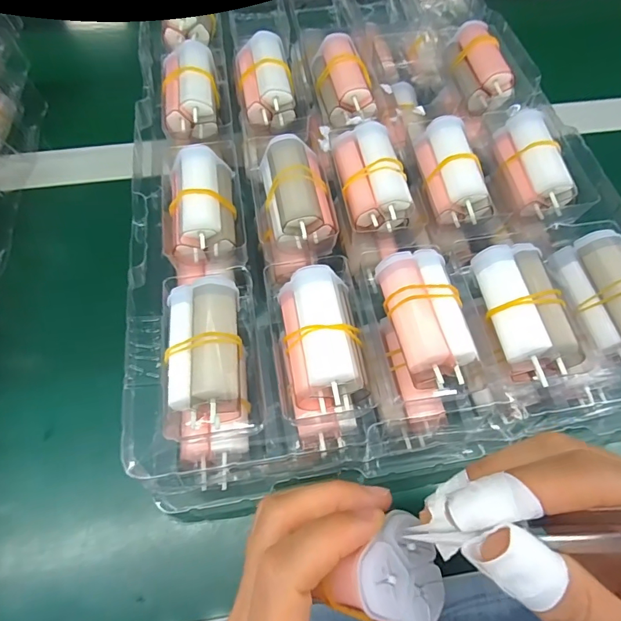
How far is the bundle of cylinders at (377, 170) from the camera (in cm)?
25.4
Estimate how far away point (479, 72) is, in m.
0.29
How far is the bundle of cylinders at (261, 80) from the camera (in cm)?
29.3
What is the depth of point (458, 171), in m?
0.25
